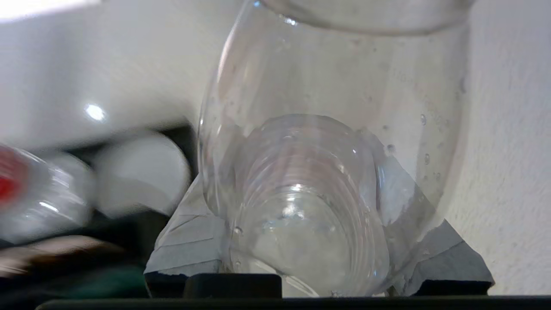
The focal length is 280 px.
**What depth does the camera see the spot at (537, 57) at? Use a full sentence.**
The camera is separated from the spot at (537, 57) by 31.1 cm.

**What depth does the camera see the spot at (527, 282) at? Use a full sentence.**
The camera is separated from the spot at (527, 282) by 24.0 cm.

**What depth does the camera see the spot at (347, 31) at? Use a full sentence.**
The camera is separated from the spot at (347, 31) by 33.7 cm.

